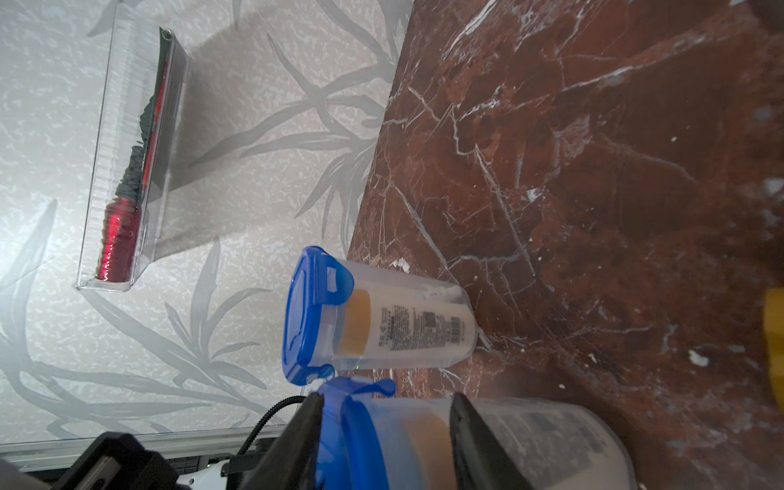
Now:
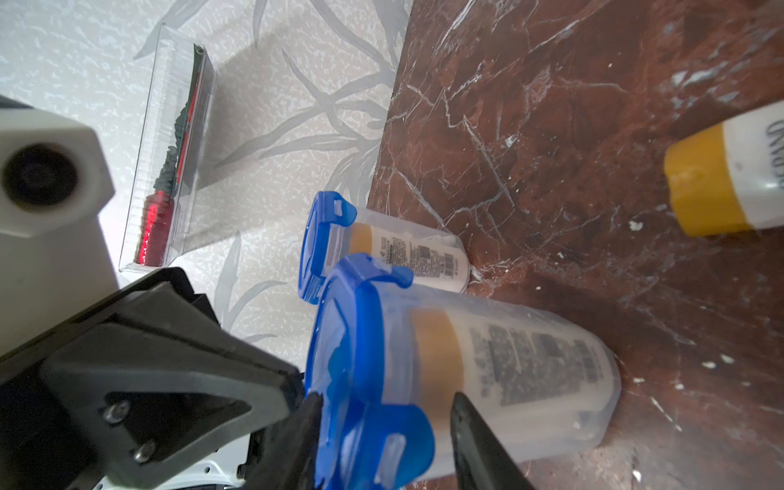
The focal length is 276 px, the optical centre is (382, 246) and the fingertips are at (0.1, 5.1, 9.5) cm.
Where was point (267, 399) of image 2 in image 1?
out of view
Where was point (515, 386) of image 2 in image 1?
out of view
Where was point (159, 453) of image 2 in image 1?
out of view
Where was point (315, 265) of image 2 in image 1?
[303, 354]
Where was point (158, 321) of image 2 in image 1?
out of view
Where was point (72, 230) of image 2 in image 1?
out of view
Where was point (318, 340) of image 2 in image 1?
out of view
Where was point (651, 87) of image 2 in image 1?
[731, 186]
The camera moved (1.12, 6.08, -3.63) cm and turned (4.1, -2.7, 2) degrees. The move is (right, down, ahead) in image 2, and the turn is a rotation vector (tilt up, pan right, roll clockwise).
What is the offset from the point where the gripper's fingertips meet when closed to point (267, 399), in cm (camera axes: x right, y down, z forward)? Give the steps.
In image 1: out of view, so can't triangulate
Depth by eye ≈ 10.3 cm
Right of the camera ≈ -4.3 cm
Down from the camera ≈ 5.3 cm
From the fingertips = (right, down, depth) − fingertips = (-4.3, 5.3, 10.3) − (0.1, 5.1, 9.5) = (-4.4, 0.2, 0.8) cm
Is that point where the fingertips would close? maybe
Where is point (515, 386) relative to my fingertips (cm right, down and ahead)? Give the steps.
In image 1: out of view, so can't triangulate
Depth by eye ≈ 11.3 cm
Right of the camera ≈ 5.5 cm
Down from the camera ≈ 5.4 cm
From the fingertips = (right, down, depth) − fingertips = (5.5, 5.4, 11.3) − (0.1, 5.1, 9.5) = (5.4, 0.3, 1.8) cm
Is that point where the fingertips would close? no
